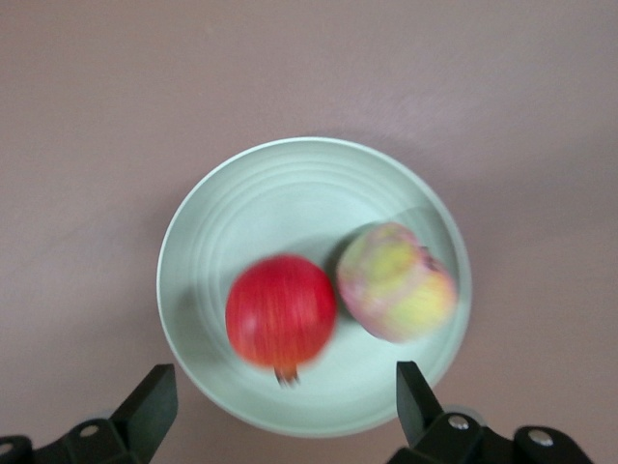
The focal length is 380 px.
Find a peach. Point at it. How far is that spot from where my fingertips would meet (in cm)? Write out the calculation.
Where the fingertips would meet: at (286, 369), depth ≈ 16.4 cm
Peach: at (396, 281), depth ≈ 21.5 cm
Ahead = object depth - fingertip depth = 21.5 - 16.4 = 5.1 cm
Right of the fingertips ≈ 6.0 cm
Down from the fingertips ≈ -3.2 cm
Total distance = √(ahead² + right² + down²) = √(5.1² + 6.0² + (-3.2)²) = 8.5 cm
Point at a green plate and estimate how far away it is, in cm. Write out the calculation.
Location: (242, 214)
Edges: (194, 382), (432, 189)
Span in pixels = √((432 - 194)² + (382 - 189)²) = 306 px
Actual span ≈ 22.9 cm
Depth = focal length × actual span / span in pixels = 380 × 22.9 / 306 = 28.4 cm
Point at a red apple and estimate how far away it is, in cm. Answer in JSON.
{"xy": [281, 313], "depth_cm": 22.5}
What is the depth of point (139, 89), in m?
0.270
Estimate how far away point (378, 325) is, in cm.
22.2
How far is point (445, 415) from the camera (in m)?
0.108
